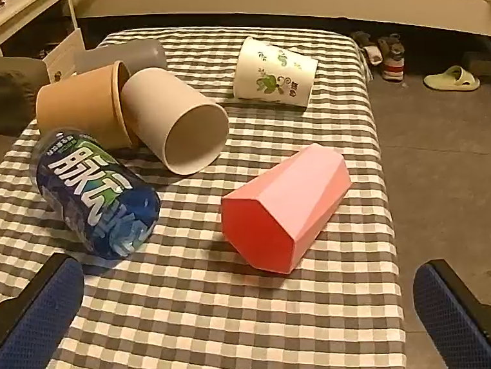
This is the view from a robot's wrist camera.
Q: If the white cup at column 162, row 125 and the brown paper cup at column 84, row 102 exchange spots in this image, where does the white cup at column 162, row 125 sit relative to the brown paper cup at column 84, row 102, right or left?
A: Left
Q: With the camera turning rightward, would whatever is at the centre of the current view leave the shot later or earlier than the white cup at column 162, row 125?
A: Later
